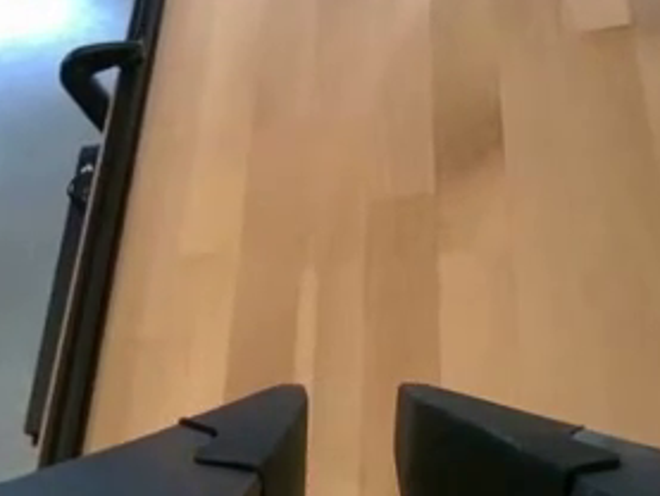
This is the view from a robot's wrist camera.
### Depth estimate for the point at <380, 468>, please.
46.0 cm

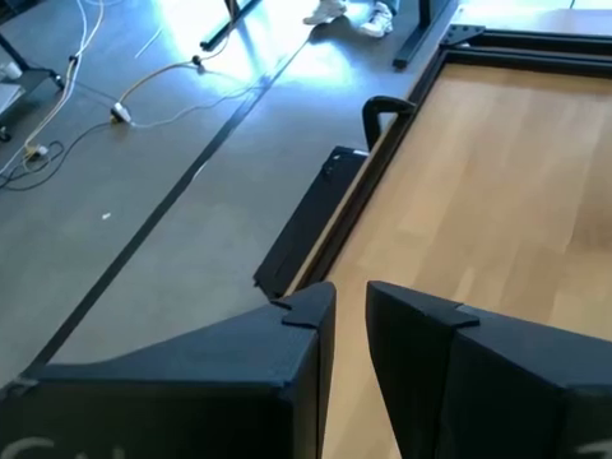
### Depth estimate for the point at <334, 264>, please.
53.0 cm

